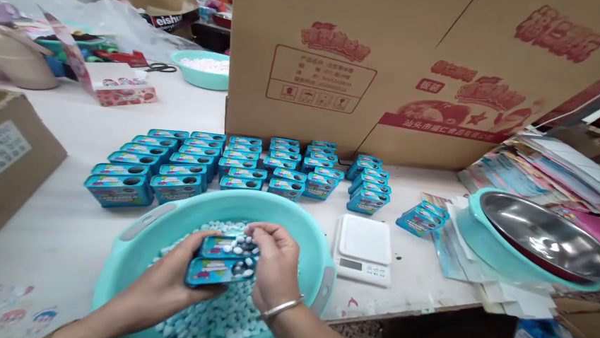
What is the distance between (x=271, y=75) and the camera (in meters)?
0.49

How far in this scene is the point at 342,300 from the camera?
444 millimetres

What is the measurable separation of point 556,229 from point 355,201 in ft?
1.73

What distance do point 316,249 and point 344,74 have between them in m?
0.50

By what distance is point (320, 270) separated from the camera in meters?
0.38

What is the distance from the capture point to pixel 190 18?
1.54 metres

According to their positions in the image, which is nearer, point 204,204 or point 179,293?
point 179,293

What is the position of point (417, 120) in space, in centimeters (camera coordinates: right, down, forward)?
(35.9, -19.5, 62.0)

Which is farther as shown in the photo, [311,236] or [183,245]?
[311,236]

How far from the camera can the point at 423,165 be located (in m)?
0.84

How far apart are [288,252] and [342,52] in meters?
0.50

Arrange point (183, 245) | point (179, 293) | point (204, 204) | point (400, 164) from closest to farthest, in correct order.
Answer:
1. point (179, 293)
2. point (183, 245)
3. point (204, 204)
4. point (400, 164)

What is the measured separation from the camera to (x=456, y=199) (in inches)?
26.88

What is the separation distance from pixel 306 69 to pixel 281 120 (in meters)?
0.19

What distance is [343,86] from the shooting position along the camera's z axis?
51.4cm

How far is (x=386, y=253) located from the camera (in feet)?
1.66

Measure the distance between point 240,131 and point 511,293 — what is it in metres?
0.84

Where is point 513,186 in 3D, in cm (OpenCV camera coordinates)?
(73.9, 8.1, 69.1)

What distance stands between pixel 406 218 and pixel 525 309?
0.33 m

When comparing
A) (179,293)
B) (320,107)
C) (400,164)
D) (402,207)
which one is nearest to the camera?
(179,293)

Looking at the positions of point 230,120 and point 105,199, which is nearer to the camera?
point 105,199

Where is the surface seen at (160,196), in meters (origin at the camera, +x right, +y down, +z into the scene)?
(-0.278, 0.072, 0.488)

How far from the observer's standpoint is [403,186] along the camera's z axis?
766 mm
